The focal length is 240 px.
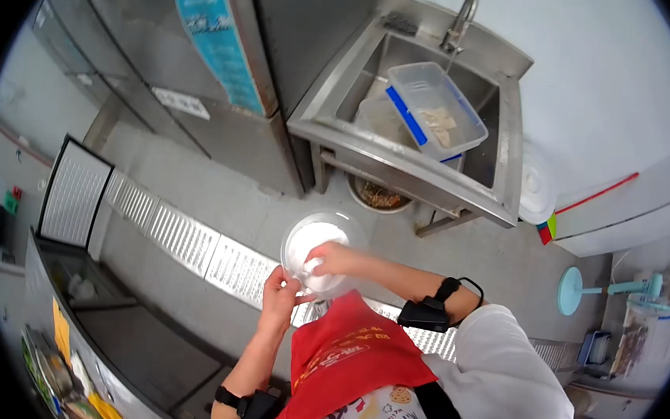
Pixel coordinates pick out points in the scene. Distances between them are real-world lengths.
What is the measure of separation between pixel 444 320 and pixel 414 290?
0.239 ft

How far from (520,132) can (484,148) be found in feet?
0.649

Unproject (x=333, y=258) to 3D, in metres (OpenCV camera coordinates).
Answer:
(-0.003, 0.085, 0.412)

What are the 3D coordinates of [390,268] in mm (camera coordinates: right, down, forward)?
(86, 92, 363)

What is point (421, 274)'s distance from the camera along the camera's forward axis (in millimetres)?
342

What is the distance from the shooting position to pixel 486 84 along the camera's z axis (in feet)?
2.694

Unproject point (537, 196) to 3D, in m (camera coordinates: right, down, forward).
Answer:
(1.120, -0.065, 0.985)

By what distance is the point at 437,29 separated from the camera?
2.555ft

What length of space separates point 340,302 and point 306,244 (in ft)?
1.418

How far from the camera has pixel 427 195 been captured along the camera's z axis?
2.779 feet

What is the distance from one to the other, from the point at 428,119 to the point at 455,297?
0.641 metres

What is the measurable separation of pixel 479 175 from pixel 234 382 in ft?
3.447

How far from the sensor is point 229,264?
1.310 metres

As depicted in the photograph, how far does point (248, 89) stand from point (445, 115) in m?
0.697

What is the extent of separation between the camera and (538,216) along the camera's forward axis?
101.5 centimetres

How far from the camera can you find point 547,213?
100.1 centimetres

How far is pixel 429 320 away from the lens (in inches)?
11.31

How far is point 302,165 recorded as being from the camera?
3.035 feet
